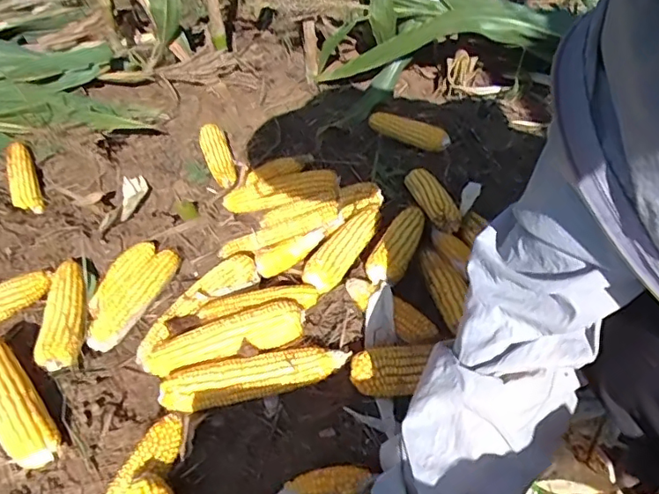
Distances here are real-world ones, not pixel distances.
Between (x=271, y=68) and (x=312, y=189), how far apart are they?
62.0 centimetres

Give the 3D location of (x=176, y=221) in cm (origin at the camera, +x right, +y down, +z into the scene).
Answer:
(-25.2, -4.2, 91.1)

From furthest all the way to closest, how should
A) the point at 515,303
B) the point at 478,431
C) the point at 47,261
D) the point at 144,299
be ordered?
the point at 47,261 > the point at 144,299 > the point at 478,431 > the point at 515,303

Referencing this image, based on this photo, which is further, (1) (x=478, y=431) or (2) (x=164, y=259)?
(2) (x=164, y=259)

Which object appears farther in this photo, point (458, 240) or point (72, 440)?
point (458, 240)

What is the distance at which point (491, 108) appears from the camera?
1.140 meters

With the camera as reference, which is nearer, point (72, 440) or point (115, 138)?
point (72, 440)

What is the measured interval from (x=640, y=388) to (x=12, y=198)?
1.049 metres

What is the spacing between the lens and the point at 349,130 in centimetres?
111.4

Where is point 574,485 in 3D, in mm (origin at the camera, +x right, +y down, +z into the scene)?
(229, 223, 505)

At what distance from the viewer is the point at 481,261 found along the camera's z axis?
1.202ft

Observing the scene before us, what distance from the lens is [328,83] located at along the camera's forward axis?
133.1 cm

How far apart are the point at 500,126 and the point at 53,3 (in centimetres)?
139.8

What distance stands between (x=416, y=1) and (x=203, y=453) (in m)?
1.003

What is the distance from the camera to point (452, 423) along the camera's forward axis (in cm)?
39.3

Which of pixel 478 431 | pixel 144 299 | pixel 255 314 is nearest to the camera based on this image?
pixel 478 431

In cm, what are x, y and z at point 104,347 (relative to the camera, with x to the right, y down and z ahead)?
(-30.0, 13.4, 73.9)

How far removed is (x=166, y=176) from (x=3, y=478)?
57.3cm

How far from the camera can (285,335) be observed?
663 mm

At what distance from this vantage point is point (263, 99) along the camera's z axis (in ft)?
4.169

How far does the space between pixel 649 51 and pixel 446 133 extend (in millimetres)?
857

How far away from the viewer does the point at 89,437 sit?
0.631 metres

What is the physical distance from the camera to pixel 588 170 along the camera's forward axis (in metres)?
0.259
